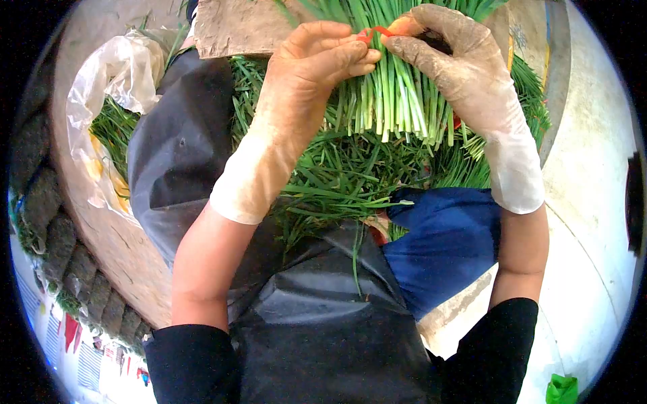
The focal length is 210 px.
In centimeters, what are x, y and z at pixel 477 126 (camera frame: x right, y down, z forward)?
(10.3, -5.4, 10.5)

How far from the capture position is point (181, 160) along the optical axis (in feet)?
0.652

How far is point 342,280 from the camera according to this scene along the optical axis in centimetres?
29.8

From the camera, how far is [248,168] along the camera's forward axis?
16.0cm

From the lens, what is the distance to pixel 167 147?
189 millimetres

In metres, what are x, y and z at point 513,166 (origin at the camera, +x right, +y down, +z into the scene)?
(0.140, -0.029, 0.104)

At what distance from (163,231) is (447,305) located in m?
1.422

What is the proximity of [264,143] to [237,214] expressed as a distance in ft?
0.234

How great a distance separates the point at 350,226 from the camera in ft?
1.309

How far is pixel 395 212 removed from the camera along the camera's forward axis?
18.91 inches

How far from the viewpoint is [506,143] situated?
97 mm

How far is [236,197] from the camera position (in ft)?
0.557

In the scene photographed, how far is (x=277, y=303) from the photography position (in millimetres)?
257

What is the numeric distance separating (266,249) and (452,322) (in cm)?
123.7

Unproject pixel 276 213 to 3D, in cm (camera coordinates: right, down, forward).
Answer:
(-8.1, 1.4, 33.1)
